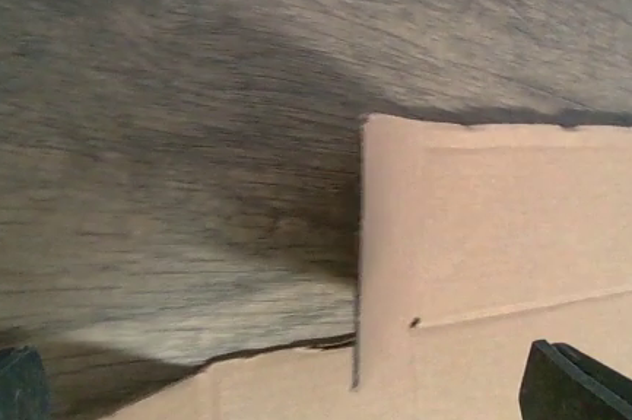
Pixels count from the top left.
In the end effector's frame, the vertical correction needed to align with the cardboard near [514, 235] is 1 inch down.
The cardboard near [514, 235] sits 5 inches from the gripper's fingertips.
